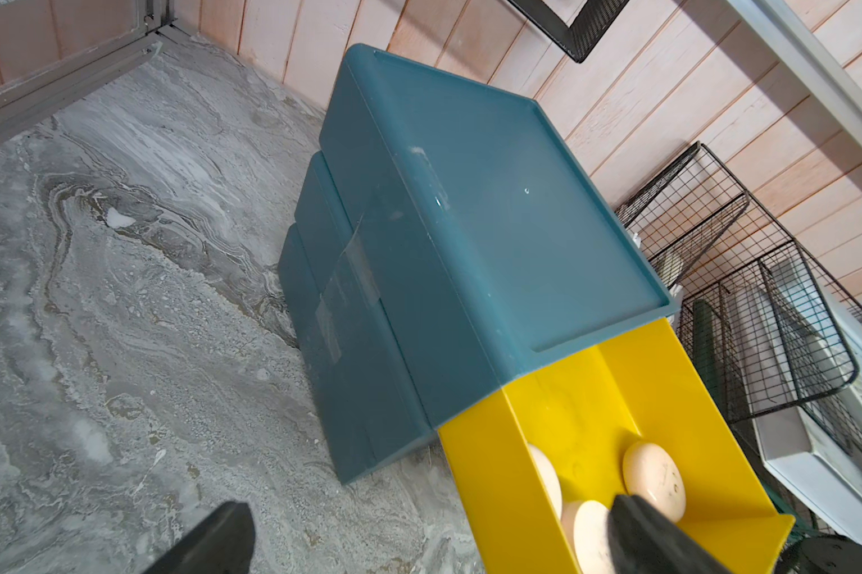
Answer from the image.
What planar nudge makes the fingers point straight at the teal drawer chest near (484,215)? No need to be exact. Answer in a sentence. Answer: Centering the claw on the teal drawer chest near (484,215) means moving it 3 cm to the right and 3 cm up.
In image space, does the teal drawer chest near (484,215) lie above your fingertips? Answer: Yes.
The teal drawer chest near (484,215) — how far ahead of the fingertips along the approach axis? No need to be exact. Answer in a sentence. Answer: The forward offset of the teal drawer chest near (484,215) from the gripper's fingertips along the approach axis is 13 cm.
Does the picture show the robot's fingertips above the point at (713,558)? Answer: Yes.
